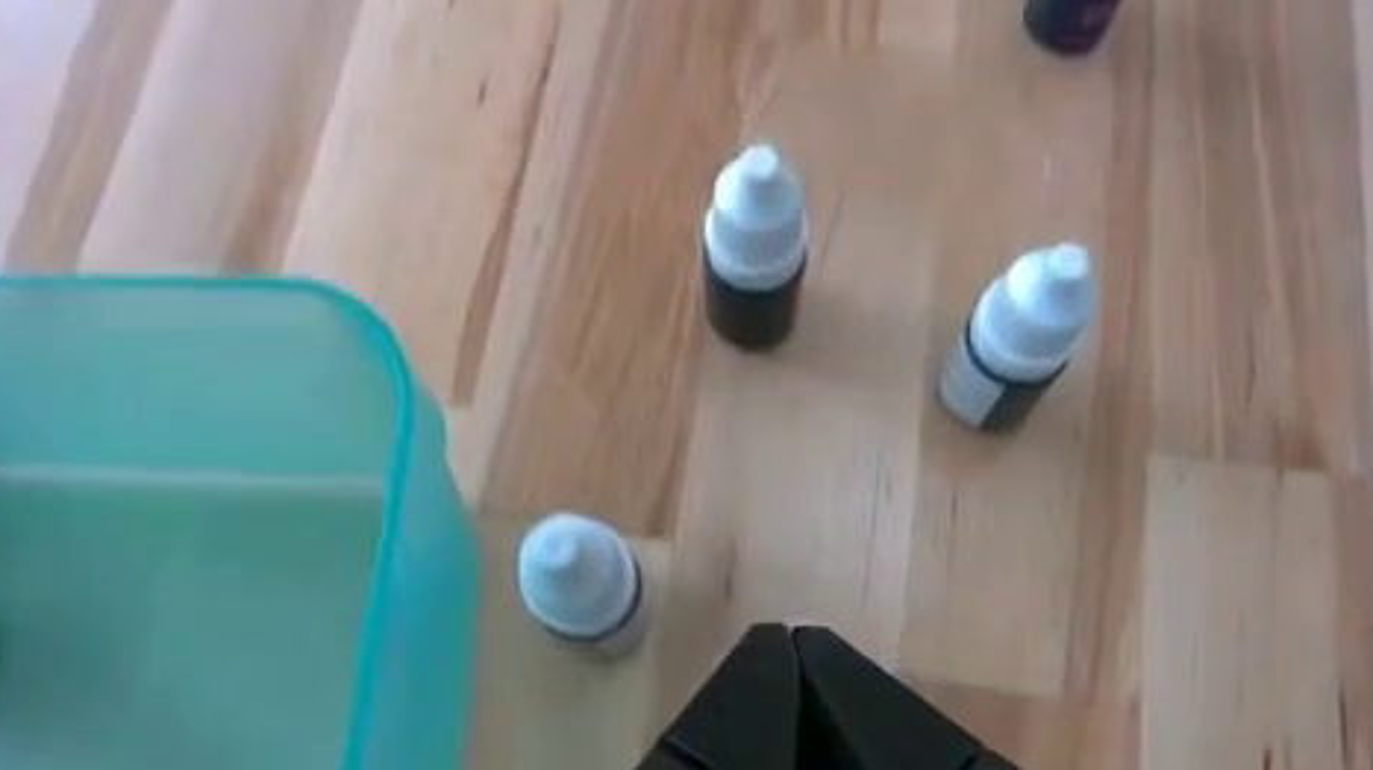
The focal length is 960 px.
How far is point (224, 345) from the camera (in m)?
0.135
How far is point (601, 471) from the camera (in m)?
0.184
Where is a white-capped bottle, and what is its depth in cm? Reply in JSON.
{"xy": [577, 565], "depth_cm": 13.2}
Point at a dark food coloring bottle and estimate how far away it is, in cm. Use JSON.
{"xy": [1074, 30], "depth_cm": 20.5}
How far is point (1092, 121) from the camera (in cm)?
20.5
